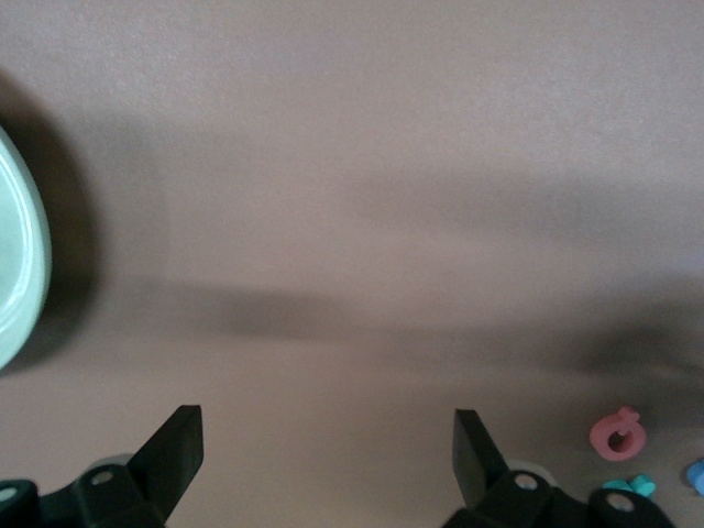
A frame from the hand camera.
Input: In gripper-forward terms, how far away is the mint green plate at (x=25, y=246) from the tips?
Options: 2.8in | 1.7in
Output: 2.8in
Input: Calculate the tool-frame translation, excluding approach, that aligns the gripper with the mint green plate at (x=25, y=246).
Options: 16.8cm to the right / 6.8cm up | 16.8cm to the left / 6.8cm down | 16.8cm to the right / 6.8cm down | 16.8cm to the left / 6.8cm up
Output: 16.8cm to the left / 6.8cm up
